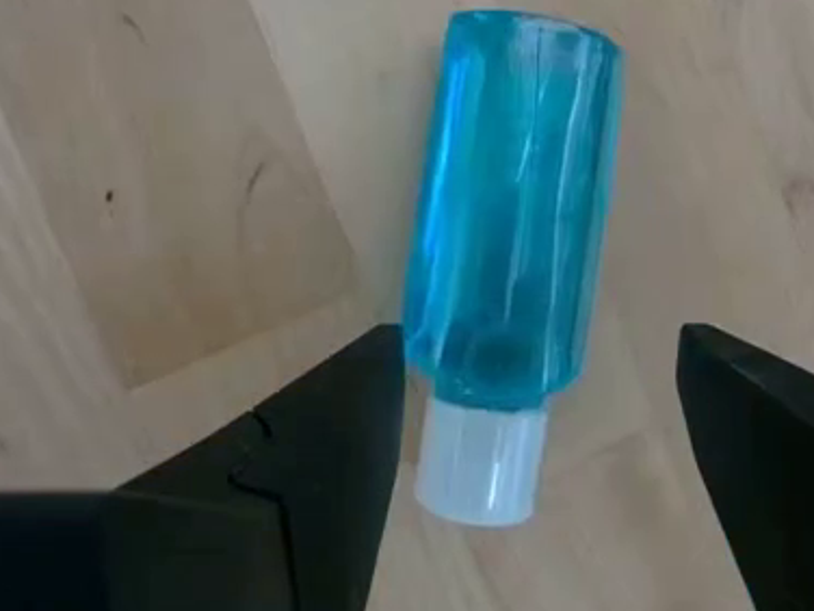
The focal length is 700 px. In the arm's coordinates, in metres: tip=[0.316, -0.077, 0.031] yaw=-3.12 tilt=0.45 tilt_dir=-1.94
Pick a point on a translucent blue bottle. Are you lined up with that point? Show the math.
Translucent blue bottle: pixel (511, 245)
Spot straight below the gripper: (525, 344)
Offset right in the image: about -0.002 m
Offset up in the image: about 0.016 m
Image right, in the arm's axes = (cos(yaw), sin(yaw)) = (cos(-3.12), sin(-3.12)) = (-1.000, -0.022)
Image up, in the arm's axes = (-sin(yaw), cos(yaw)) = (0.022, -1.000)
Move = offset right * image right + offset up * image up = -0.002 * (-1.000, -0.022) + 0.016 * (0.022, -1.000) = (0.002, -0.016) m
Target = tip + move = (0.316, -0.077) + (0.002, -0.016) = (0.318, -0.093) m
Length of the move = sqrt(0.002^2 + (-0.016)^2) = 0.016 m
Lined up (within 0.02 m)? 0.016 < 0.02, so yes
